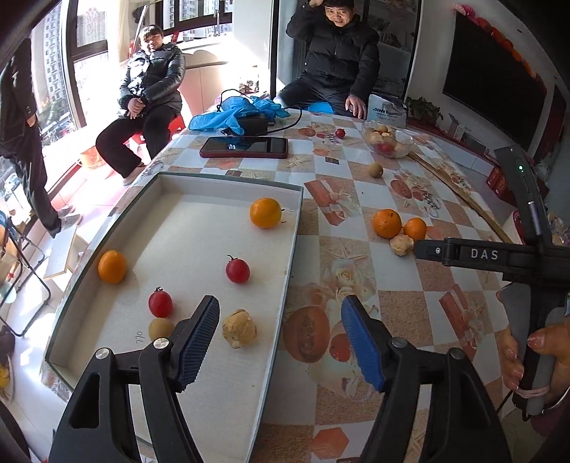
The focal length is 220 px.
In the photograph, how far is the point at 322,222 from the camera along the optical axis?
266 millimetres

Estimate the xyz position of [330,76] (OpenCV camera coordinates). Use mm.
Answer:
(283, -926, 939)

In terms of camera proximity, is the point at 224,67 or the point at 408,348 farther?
the point at 224,67

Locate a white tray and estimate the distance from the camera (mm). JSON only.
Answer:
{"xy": [200, 232], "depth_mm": 244}

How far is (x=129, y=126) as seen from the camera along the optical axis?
0.980 metres

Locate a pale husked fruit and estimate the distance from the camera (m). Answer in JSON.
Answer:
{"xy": [239, 328], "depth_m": 0.156}

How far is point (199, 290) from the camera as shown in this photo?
0.646 ft

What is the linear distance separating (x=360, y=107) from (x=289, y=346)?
3.669ft

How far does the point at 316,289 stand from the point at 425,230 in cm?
16.1

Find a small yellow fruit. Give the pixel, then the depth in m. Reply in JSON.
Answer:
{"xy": [160, 328], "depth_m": 0.147}

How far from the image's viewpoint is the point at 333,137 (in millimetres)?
442

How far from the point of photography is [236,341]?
154mm

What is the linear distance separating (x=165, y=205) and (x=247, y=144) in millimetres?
198

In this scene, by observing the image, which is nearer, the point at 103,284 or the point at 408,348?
the point at 408,348

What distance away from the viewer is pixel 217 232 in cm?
24.6

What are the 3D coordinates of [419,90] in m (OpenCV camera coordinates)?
(1.341, -1.458, 1.393)

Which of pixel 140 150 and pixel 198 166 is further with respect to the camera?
pixel 140 150

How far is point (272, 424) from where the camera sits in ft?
0.417

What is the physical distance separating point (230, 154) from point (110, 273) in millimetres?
277

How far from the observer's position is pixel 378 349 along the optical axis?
0.227ft
